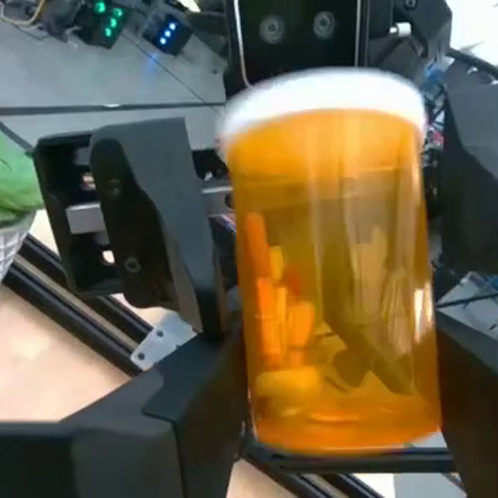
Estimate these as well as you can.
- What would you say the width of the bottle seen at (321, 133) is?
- 3.9 cm
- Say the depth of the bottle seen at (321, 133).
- 8.6 cm
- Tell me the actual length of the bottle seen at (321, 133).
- 7.3 cm
